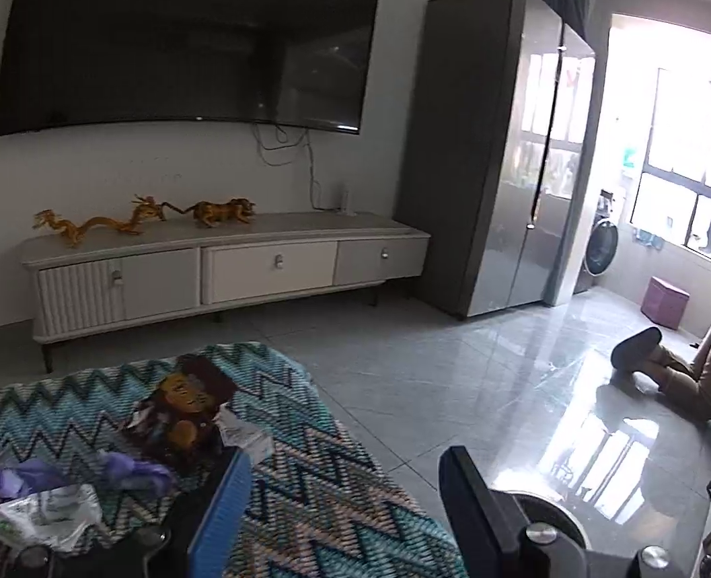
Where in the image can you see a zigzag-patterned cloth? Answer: [325, 572]
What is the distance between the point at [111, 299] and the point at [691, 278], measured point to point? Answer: 4.19 m.
